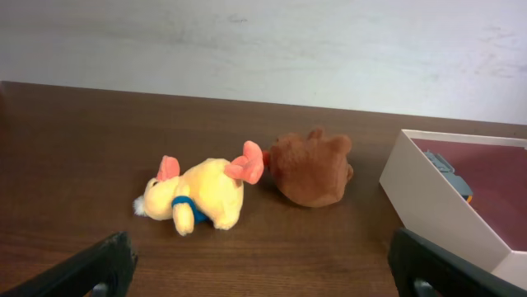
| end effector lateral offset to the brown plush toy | 0.049m right |
